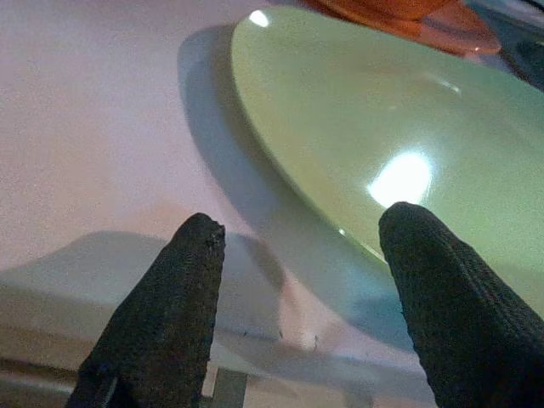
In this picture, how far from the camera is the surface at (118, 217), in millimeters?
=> About 117 millimeters.
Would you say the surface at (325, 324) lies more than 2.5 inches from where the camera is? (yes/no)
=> Yes.
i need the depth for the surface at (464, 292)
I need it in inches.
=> About 2.7 inches.
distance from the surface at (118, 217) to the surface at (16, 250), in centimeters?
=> About 3.0 centimeters.
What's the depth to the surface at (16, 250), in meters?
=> About 0.102 meters.
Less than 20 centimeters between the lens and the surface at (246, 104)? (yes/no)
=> Yes.
